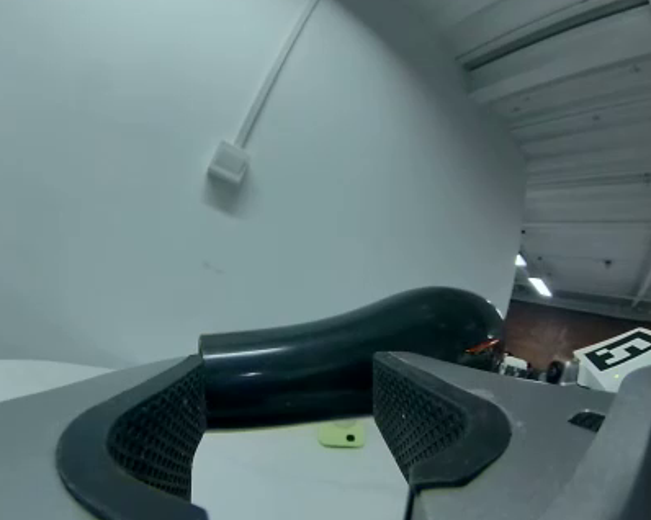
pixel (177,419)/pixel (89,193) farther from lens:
Pixel (89,193)
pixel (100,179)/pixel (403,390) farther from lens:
Pixel (100,179)
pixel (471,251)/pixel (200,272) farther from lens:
Pixel (471,251)
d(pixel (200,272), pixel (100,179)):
13.2 in
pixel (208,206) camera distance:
21.9 in
